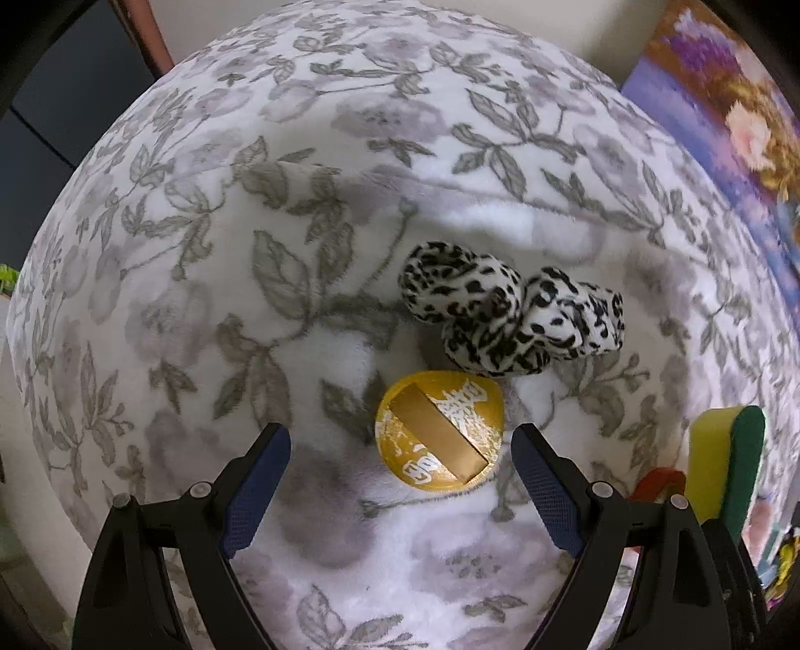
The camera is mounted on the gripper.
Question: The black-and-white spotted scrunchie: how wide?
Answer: 3.5 cm

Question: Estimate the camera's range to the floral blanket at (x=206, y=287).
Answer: 13.9 cm

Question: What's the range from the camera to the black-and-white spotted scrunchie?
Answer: 9.0 cm

